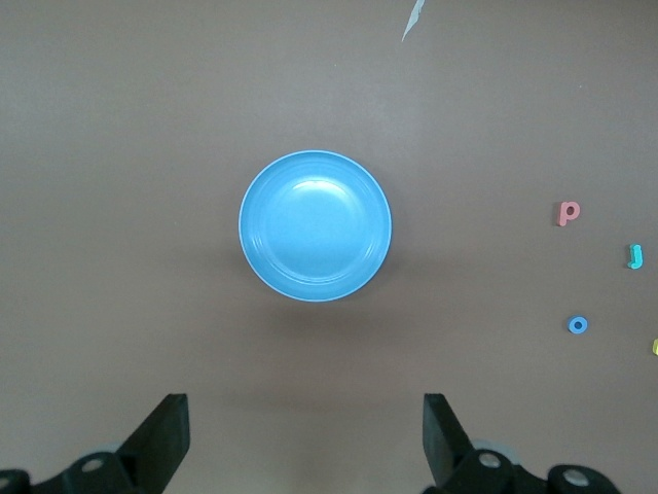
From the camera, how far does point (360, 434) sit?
594mm

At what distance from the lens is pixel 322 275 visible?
1.784ft

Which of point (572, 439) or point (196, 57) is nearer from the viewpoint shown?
point (196, 57)

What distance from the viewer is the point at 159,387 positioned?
588 millimetres

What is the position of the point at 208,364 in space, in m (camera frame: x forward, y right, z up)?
(0.580, -0.181, -0.165)

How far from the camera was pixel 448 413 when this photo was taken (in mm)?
131

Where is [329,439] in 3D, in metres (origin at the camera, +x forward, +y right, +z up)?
(0.597, -0.004, -0.283)

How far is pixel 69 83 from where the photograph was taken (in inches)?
20.17

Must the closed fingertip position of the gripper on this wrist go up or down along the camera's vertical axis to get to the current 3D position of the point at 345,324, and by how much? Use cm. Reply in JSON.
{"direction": "down", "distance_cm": 4.1}

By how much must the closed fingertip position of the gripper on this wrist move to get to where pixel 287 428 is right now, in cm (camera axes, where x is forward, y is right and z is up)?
(43.1, -5.7, -20.3)

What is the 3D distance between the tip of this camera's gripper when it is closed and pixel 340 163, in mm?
385

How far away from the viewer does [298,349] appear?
57.1 cm

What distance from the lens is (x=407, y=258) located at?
54.4 centimetres

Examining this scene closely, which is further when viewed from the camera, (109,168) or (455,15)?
(109,168)

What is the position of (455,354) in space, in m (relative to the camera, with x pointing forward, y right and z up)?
(0.567, 0.177, -0.147)

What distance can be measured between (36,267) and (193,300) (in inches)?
8.98

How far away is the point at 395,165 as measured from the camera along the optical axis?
1.710 feet

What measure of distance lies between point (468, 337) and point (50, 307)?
23.61 inches

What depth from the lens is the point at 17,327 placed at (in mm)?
577

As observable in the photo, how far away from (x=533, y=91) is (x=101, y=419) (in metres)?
0.766

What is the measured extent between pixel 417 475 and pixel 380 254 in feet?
1.168

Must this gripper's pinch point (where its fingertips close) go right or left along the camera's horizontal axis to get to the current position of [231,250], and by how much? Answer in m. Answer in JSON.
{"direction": "left", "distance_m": 0.127}

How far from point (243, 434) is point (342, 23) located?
0.589m

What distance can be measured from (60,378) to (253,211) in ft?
1.290

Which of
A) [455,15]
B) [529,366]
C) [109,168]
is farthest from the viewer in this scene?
[529,366]

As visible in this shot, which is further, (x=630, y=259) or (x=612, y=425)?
(x=612, y=425)

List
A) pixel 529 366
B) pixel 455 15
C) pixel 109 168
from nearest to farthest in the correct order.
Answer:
pixel 455 15, pixel 109 168, pixel 529 366
